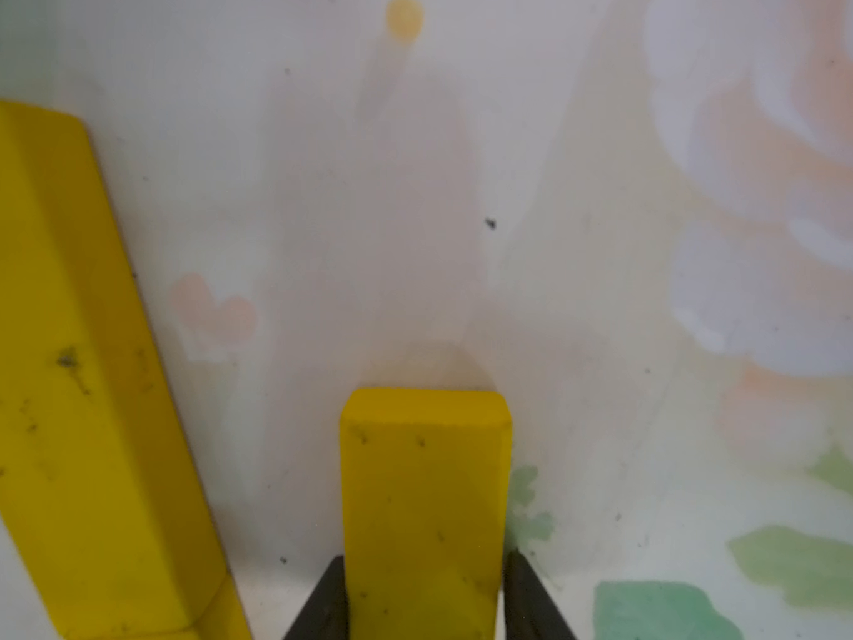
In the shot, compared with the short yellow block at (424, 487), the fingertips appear lower.
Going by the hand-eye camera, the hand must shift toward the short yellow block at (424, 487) up.
